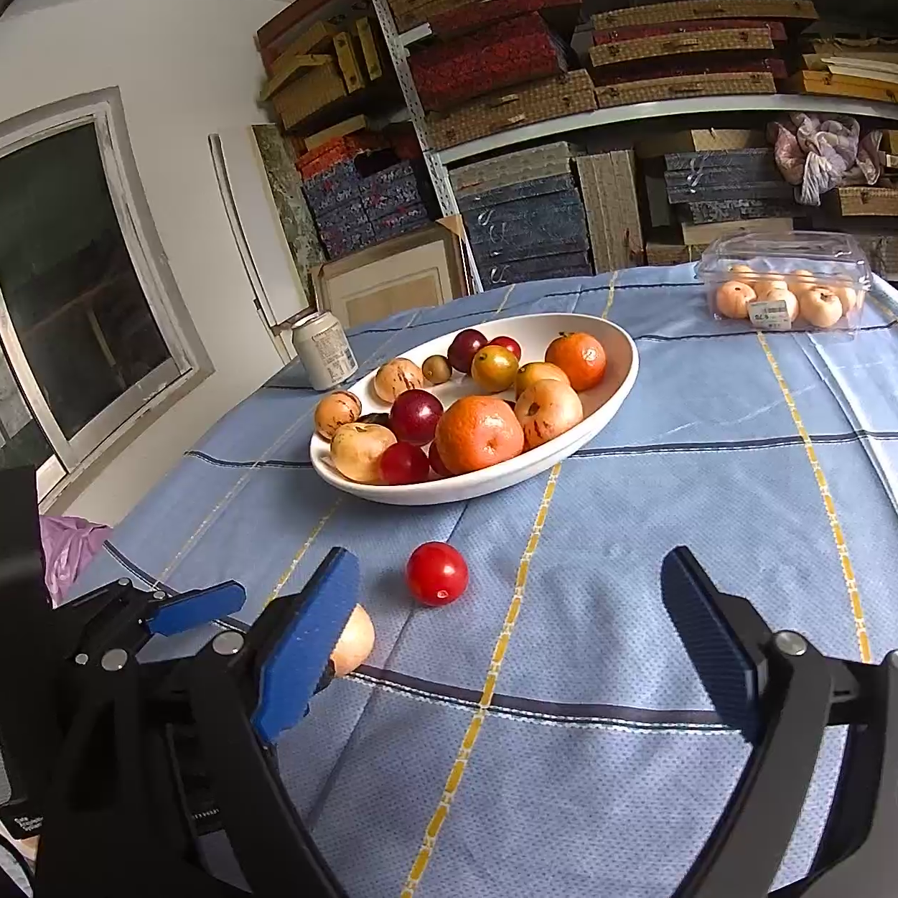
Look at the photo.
**Question:** depth from camera for the can
A. 29 centimeters B. 48 centimeters C. 80 centimeters
**Answer:** B

**Question:** I'm about to grab the red tomato seen at (437, 568). How wide is it?
A. 3 centimeters B. 5 centimeters
**Answer:** A

**Question:** Based on this photo, what's the distance between the white plate seen at (533, 332) and the red tomato seen at (437, 568)?
A. 28 centimeters B. 16 centimeters C. 10 centimeters D. 6 centimeters
**Answer:** A

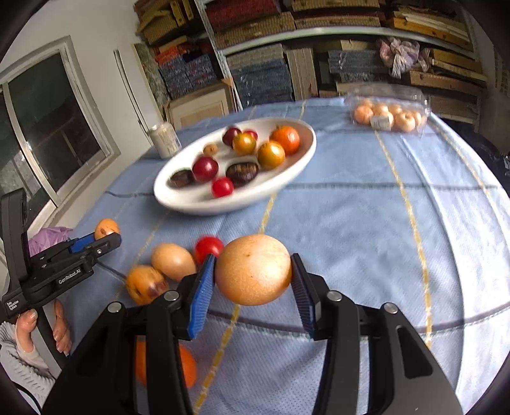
**Question:** depth from camera for the tomato seen at (207, 244)
A. 8 centimeters B. 12 centimeters C. 17 centimeters D. 25 centimeters
**Answer:** C

**Question:** I'm about to grab the tan round fruit seen at (254, 273). How wide is it?
A. 4 centimeters B. 2 centimeters C. 3 centimeters D. 1 centimeter
**Answer:** A

**Question:** Based on this photo, what's the distance between the tomato seen at (207, 244) and the tan round fruit seen at (254, 273)?
A. 2 centimeters B. 8 centimeters C. 4 centimeters D. 1 centimeter
**Answer:** B

